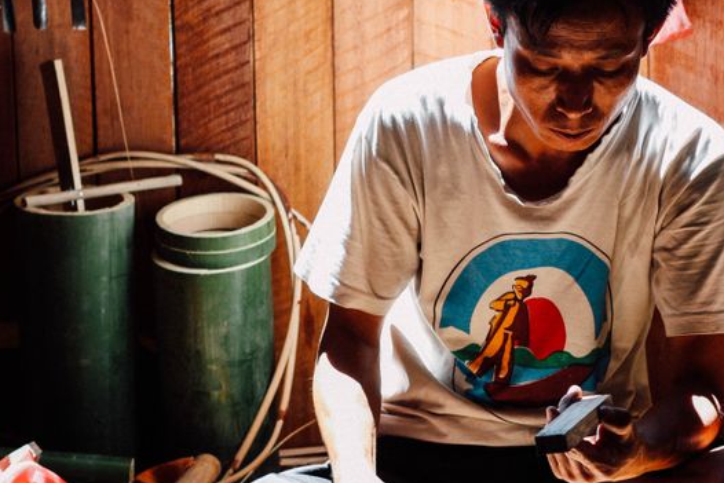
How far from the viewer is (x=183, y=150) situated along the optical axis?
4.83 m

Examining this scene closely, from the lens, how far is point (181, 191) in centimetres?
485

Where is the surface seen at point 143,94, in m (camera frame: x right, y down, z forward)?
(-0.58, -0.39, 4.79)

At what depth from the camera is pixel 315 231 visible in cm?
375

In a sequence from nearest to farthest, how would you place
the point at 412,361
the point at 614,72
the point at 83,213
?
the point at 614,72
the point at 412,361
the point at 83,213

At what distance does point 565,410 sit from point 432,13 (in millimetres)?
1740

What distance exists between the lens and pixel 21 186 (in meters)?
4.75

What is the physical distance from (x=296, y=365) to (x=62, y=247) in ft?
2.52

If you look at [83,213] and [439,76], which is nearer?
[439,76]

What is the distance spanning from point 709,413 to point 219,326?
1491 mm

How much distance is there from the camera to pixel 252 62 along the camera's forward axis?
15.6 feet

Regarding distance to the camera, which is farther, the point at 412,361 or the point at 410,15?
the point at 410,15

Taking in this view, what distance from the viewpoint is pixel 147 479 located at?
180 inches

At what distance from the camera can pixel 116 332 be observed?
461cm

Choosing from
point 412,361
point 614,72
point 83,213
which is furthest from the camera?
point 83,213

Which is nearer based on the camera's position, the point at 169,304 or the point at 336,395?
the point at 336,395

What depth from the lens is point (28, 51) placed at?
4748 millimetres

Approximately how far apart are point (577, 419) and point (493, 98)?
2.73 ft

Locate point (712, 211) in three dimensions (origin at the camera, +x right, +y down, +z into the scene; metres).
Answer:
(0.71, -0.06, 3.61)

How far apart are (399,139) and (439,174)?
11 centimetres

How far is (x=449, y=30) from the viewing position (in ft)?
15.5

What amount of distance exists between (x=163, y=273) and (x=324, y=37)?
754 millimetres

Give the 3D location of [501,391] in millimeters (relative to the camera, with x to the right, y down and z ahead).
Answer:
(294, 316, 3732)
